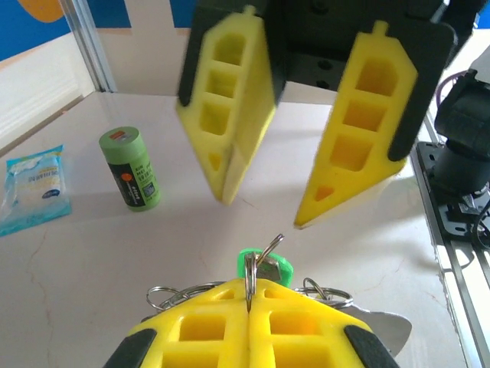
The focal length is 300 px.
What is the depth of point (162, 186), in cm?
45.6
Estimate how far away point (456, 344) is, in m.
0.267
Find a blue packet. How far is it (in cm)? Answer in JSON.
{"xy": [36, 198], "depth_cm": 43.4}
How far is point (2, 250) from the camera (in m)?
0.379
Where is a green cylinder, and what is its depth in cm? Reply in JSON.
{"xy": [123, 146], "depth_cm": 35.2}
